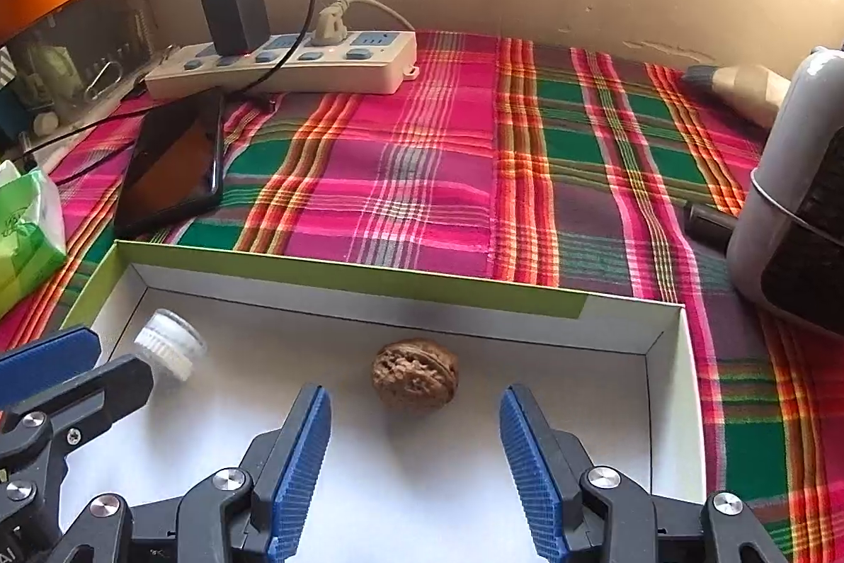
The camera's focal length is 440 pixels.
1. Not the length, the width: how wide is the brown walnut seen at (415, 377)? Report lengths in cm. Answer in JSON.
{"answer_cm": 2.8}
